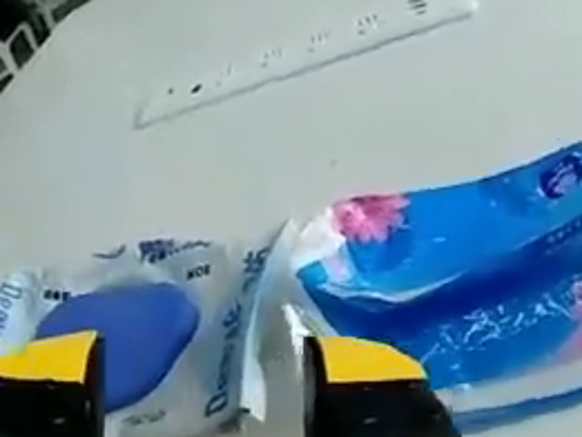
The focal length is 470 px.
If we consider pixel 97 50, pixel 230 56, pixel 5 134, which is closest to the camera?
pixel 230 56

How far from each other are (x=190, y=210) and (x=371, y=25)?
0.194m

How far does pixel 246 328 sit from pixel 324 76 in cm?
20.7

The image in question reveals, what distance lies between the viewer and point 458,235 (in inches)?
7.62

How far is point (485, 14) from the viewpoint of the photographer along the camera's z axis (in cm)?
28.5

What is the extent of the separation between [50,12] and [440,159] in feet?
9.813

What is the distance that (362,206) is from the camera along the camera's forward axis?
218mm

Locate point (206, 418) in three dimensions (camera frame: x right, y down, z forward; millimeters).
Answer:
(-29, 78, 167)

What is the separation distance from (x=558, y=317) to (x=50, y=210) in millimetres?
369

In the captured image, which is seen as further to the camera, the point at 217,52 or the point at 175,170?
the point at 217,52

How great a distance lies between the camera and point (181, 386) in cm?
19.7

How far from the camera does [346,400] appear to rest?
0.284 ft

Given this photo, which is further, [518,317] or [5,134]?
[5,134]

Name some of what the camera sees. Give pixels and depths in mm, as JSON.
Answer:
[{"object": "glossy blue tissue pack", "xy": [500, 275], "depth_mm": 154}]

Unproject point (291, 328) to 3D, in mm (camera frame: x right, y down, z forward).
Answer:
(1, 41, 170)

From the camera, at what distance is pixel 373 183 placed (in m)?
0.241

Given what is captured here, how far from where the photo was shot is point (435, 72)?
27.2 cm

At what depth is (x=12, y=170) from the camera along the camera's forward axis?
457 mm
